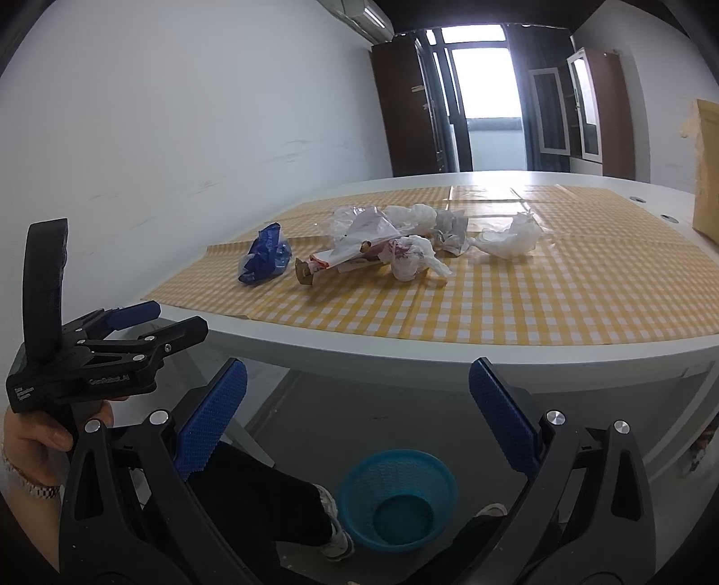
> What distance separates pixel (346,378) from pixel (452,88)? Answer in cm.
380.7 centimeters.
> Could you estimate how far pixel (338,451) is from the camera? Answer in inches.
34.2 inches.
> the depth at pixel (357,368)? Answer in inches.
9.7 inches.
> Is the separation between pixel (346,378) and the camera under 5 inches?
No.
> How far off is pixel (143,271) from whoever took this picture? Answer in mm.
594 millimeters.
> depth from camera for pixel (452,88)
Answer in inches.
108.0 inches.
